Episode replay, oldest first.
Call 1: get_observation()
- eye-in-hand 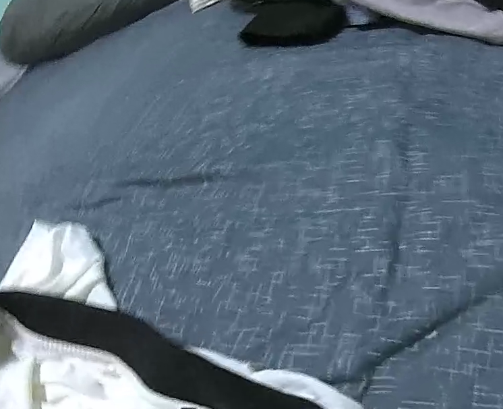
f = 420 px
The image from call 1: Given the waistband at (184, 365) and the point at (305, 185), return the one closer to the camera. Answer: The waistband at (184, 365)
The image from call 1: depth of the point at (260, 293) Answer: 24.0cm
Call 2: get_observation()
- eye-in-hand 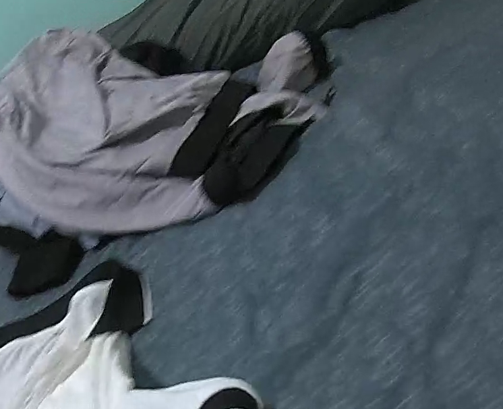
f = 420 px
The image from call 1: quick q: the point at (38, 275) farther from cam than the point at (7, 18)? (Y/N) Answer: N
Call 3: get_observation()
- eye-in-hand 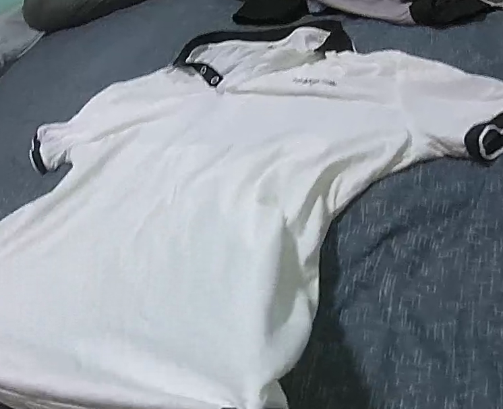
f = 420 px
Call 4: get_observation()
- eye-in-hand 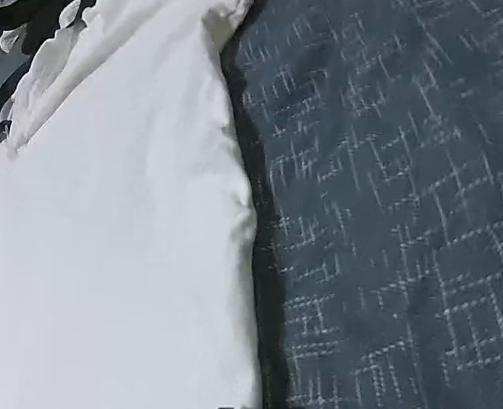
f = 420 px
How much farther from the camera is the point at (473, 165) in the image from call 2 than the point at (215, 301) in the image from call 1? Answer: 11.0cm
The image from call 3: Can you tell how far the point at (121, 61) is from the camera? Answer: 79.8cm
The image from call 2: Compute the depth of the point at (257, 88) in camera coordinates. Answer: 59.4cm
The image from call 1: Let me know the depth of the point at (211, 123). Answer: 40.2cm
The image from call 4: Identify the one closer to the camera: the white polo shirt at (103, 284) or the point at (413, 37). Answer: The point at (413, 37)
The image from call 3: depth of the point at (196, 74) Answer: 60.4cm
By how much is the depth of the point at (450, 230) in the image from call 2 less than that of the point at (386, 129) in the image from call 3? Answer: 9.6cm
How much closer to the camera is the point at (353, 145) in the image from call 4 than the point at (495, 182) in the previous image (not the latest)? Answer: 20.2cm
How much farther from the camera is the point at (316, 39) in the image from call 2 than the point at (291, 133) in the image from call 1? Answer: 27.4cm
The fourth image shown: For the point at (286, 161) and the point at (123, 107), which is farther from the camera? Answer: The point at (123, 107)
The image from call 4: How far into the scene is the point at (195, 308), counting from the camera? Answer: 14.9cm
